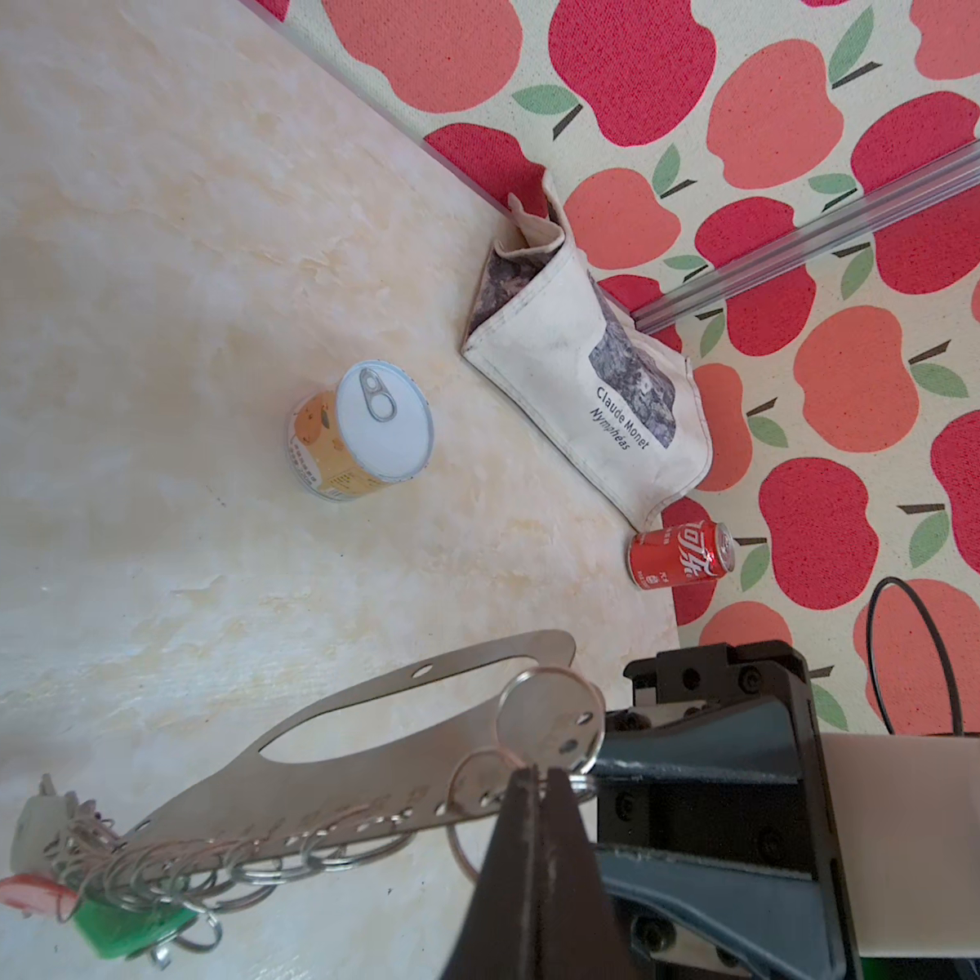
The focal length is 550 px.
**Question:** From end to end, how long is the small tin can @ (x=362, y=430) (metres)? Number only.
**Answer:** 0.092

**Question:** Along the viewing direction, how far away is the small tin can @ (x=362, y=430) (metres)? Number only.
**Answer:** 0.333

